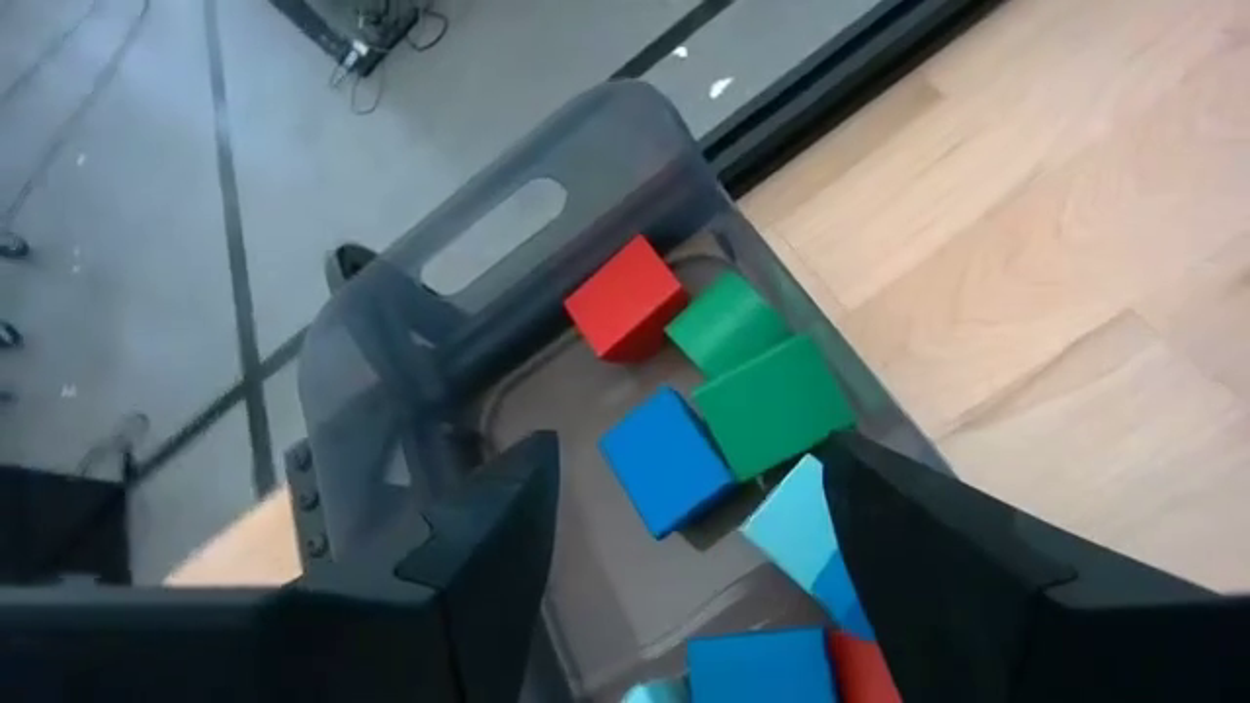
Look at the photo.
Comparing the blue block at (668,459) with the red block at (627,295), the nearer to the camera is the blue block.
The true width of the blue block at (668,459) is 3.2 cm.
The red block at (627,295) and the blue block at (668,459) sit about 6.3 cm from each other.
